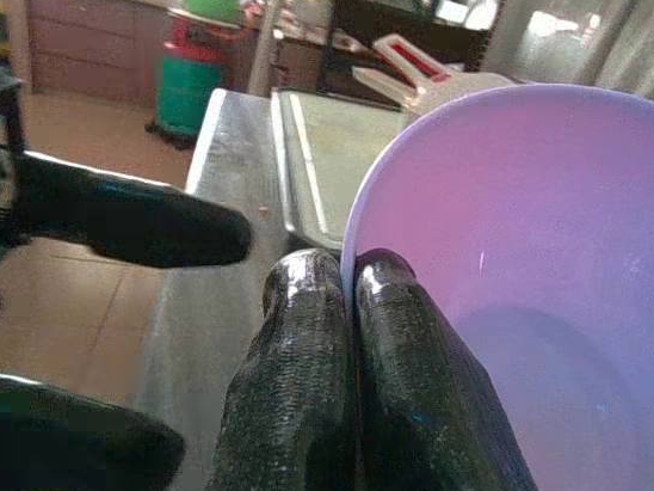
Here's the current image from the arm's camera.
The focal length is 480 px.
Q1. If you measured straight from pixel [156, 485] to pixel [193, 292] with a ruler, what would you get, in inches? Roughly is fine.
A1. 7 inches

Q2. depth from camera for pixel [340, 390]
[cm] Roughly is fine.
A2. 6 centimeters

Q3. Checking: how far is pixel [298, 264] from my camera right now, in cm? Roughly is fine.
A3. 9 centimeters

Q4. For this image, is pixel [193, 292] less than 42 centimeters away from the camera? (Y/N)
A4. Y

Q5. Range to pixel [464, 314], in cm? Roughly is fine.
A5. 14 centimeters

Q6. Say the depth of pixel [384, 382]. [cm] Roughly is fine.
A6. 6 centimeters

